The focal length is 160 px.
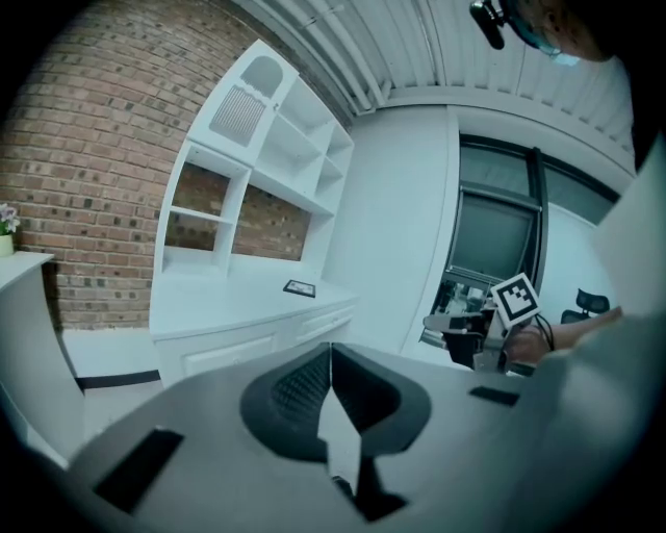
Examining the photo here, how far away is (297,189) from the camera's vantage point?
0.809 meters

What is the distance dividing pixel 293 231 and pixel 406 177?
42.06 inches

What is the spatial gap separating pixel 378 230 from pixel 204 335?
1276mm

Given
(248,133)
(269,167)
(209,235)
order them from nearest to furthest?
(248,133) < (209,235) < (269,167)

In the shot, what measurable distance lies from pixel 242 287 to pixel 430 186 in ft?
4.772

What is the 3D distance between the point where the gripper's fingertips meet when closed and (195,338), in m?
0.356

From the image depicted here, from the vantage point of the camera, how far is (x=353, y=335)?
132.6cm

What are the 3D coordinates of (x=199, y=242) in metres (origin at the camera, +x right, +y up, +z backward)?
(-0.731, 0.138, -0.713)

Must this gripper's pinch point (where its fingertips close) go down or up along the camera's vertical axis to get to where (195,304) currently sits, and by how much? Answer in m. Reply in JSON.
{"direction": "down", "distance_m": 0.049}

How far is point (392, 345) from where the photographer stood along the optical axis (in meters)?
1.170

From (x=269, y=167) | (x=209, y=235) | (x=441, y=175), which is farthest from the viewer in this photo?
(x=441, y=175)

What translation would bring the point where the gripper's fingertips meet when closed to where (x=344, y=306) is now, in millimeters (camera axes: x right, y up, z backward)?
(65, -165, -736)

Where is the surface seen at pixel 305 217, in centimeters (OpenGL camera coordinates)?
(-23.2, 44.3, -134.2)

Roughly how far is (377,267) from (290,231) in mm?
768

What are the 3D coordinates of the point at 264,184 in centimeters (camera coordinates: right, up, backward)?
(-37.1, 45.8, -77.7)

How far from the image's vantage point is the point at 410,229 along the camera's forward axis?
45.02 inches

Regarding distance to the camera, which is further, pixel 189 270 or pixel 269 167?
pixel 269 167

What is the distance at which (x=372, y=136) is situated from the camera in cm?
130.7

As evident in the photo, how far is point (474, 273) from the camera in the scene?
1.121 meters

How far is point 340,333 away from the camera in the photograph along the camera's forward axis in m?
1.082

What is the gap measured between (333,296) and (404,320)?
2.301ft

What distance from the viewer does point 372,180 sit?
1.297 meters

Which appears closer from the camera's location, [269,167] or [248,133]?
[248,133]

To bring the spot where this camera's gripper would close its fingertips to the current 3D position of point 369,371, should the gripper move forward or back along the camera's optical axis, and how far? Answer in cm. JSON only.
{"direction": "back", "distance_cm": 4.1}

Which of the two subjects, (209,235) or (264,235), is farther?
(264,235)

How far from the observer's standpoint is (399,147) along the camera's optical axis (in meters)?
1.182

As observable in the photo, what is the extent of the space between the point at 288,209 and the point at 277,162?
36.8 centimetres
